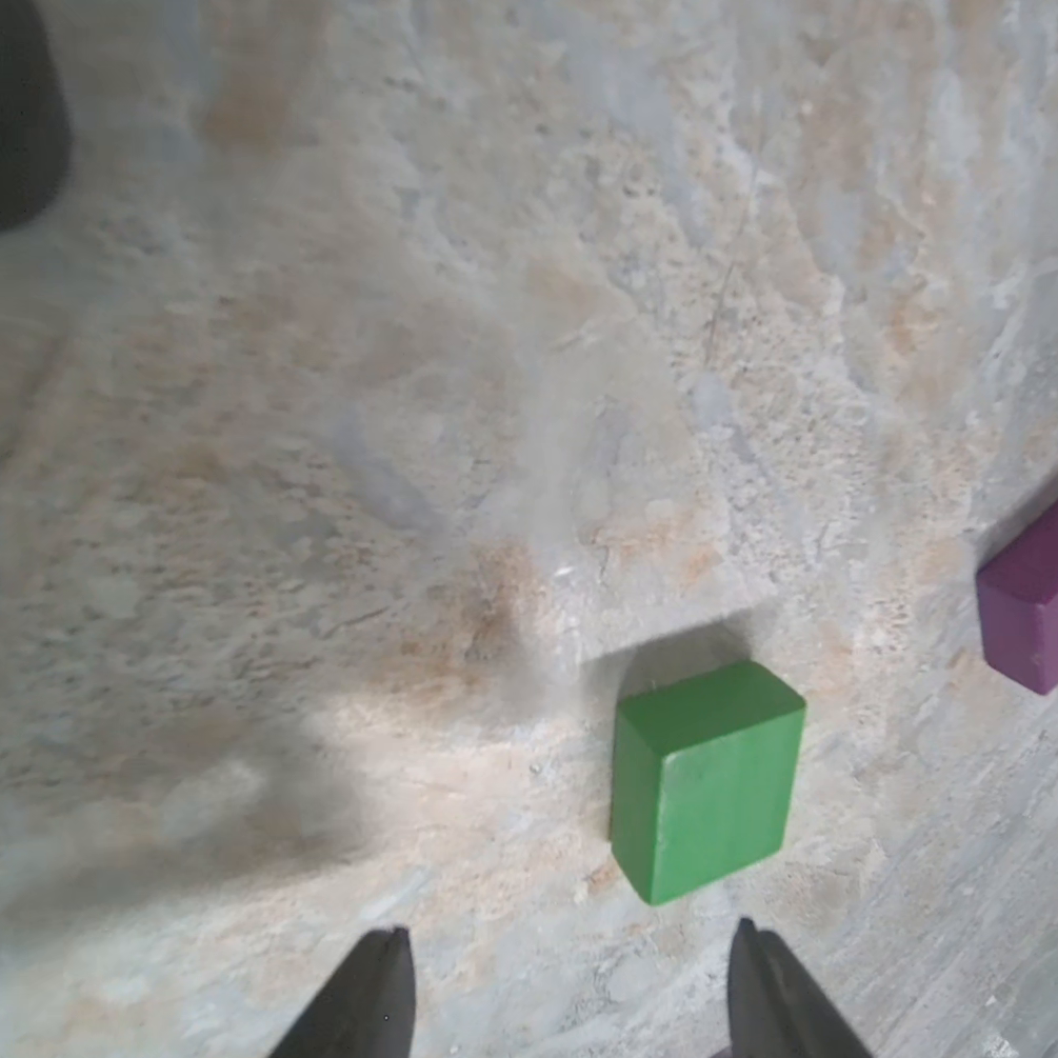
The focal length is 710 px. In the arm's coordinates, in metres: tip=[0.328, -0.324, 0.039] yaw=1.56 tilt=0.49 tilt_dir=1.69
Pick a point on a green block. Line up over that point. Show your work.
Green block: pixel (711, 732)
Going straight down, the gripper lands at: (507, 835)
Error right in the image ≈ 0.029 m
Error up in the image ≈ 0.017 m
Image right, in the arm's axes = (cos(yaw), sin(yaw)) = (cos(1.56), sin(1.56)) = (0.011, 1.000)
Image up, in the arm's axes = (-sin(yaw), cos(yaw)) = (-1.000, 0.011)
Move = error right · image right + error up · image up = 0.029 · (0.011, 1.000) + 0.017 · (-1.000, 0.011) = (-0.017, 0.029) m
Target = tip + move = (0.328, -0.324) + (-0.017, 0.029) = (0.311, -0.295) m
Length of the move = √((-0.017)² + 0.029²) = 0.034 m
Lined up before moving (within 0.02 m)? 0.034 ≥ 0.02, so no
